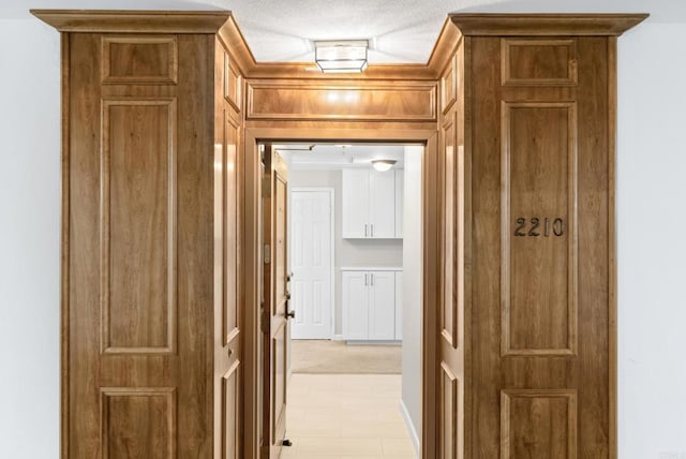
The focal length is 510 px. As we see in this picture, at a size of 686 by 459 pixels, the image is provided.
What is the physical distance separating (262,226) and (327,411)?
218 centimetres

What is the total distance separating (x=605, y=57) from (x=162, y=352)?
239cm

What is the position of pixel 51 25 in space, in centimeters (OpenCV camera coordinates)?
(-128, -90, 225)

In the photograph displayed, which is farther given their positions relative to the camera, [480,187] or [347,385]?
[347,385]

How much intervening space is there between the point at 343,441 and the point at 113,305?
2372 millimetres

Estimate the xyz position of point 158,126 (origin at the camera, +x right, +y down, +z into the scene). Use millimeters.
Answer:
(-818, -458, 2273)

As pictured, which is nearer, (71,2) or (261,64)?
(71,2)

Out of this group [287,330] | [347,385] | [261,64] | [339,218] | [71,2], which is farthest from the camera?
[339,218]

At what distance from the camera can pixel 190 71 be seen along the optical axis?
227cm

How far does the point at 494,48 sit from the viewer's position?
231 cm

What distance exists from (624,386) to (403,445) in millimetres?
1961

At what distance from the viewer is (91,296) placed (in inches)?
89.5

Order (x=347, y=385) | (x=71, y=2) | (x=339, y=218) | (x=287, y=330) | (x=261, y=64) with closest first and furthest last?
(x=71, y=2), (x=261, y=64), (x=287, y=330), (x=347, y=385), (x=339, y=218)

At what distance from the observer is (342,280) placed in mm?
7363

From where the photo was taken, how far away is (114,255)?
7.47 ft

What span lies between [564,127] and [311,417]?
328 cm

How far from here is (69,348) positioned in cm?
227

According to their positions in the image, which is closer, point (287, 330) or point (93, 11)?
point (93, 11)

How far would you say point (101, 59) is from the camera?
7.45ft

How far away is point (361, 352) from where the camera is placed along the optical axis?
6.81m

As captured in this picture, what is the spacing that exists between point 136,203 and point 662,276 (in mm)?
2425

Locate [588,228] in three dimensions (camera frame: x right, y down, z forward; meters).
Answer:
(1.11, 0.00, 2.33)

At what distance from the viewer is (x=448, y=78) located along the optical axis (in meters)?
2.63
